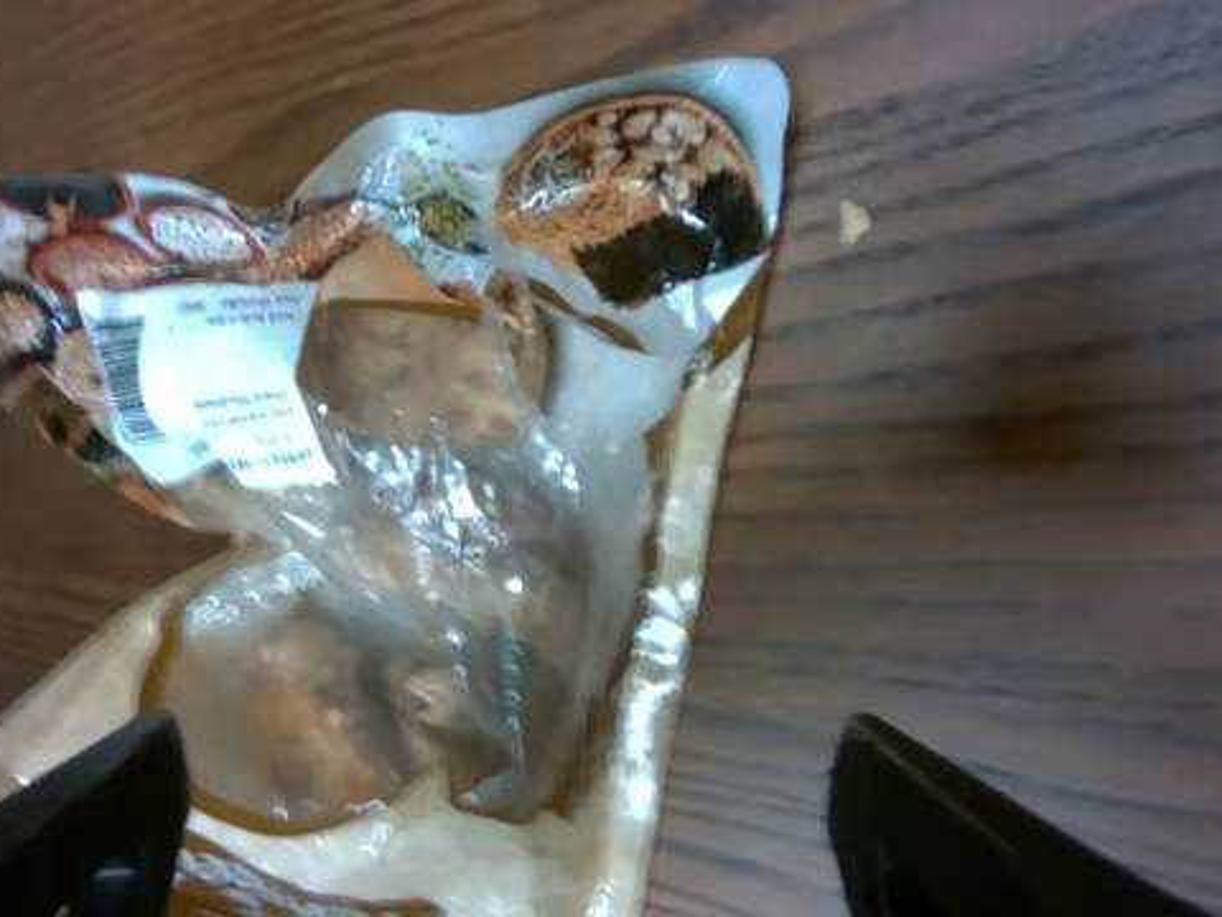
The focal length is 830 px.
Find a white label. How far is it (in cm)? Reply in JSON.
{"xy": [197, 342], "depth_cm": 14.2}
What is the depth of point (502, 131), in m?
0.141
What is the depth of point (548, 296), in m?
0.145
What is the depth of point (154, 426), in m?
0.147
